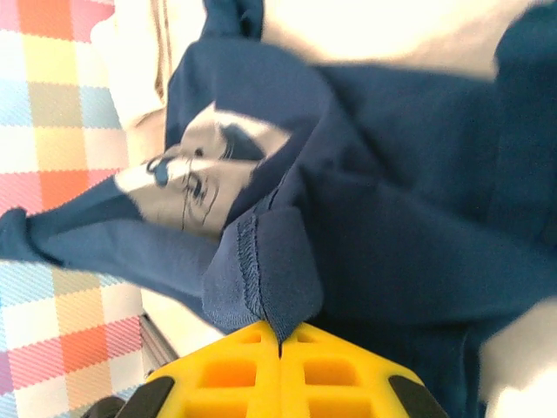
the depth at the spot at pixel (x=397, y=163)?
It's roughly 156 millimetres from the lens.
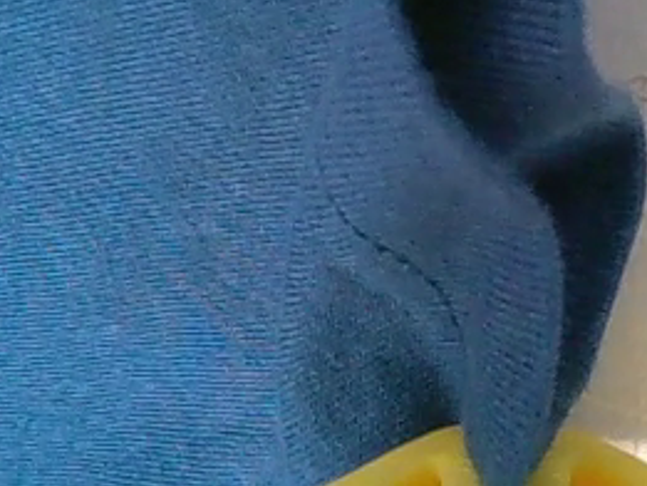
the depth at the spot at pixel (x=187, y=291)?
It's roughly 112 millimetres from the lens.
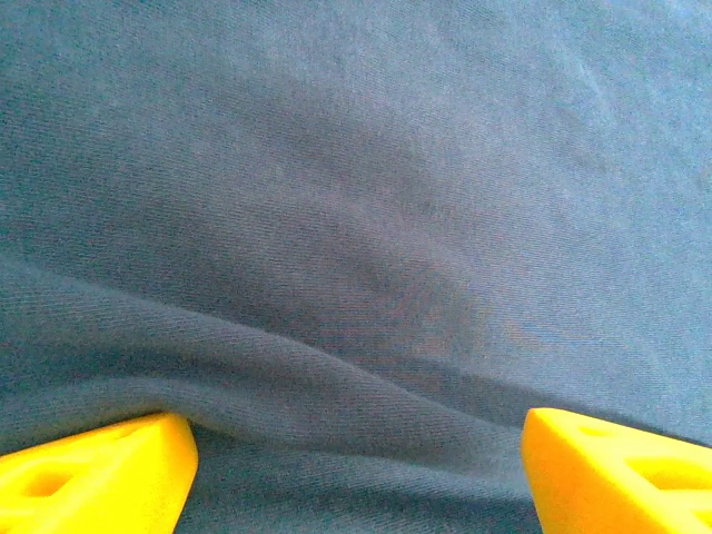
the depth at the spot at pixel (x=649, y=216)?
It's roughly 163 millimetres from the lens.
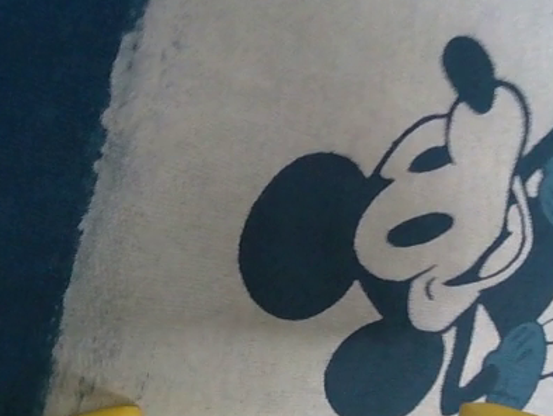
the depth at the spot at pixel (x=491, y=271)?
It's roughly 114 millimetres from the lens.
